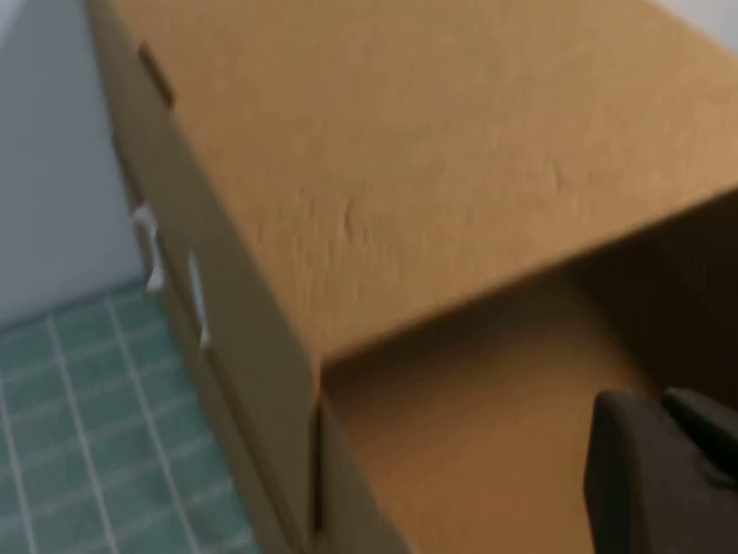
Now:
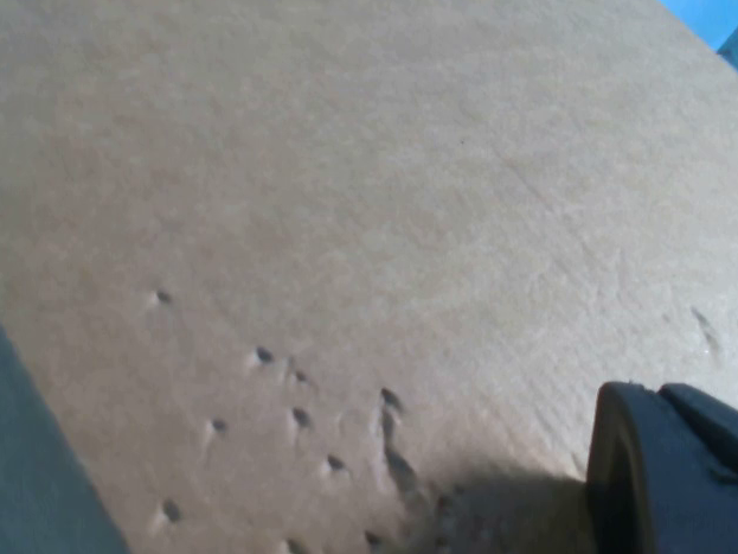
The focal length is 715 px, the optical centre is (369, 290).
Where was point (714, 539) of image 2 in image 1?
on the gripper
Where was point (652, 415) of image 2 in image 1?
on the gripper
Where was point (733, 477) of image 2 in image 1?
on the gripper
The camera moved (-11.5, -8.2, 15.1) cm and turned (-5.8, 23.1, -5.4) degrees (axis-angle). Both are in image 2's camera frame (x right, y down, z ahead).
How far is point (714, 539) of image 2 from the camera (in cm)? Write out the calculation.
Match in image 1: it moves with the camera, so can't triangulate
Depth: about 7.3 cm
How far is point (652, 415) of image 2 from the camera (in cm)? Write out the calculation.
Match in image 1: it moves with the camera, so can't triangulate
Depth: about 10.3 cm
